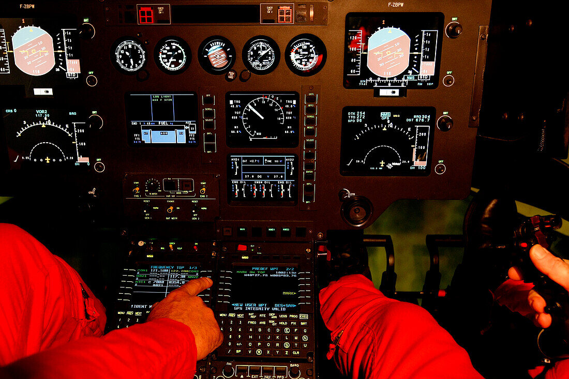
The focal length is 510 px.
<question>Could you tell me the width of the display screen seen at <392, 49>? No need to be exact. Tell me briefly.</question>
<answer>Looks like 138 millimeters.</answer>
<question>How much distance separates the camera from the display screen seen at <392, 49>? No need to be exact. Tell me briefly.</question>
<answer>About 717 millimeters.</answer>
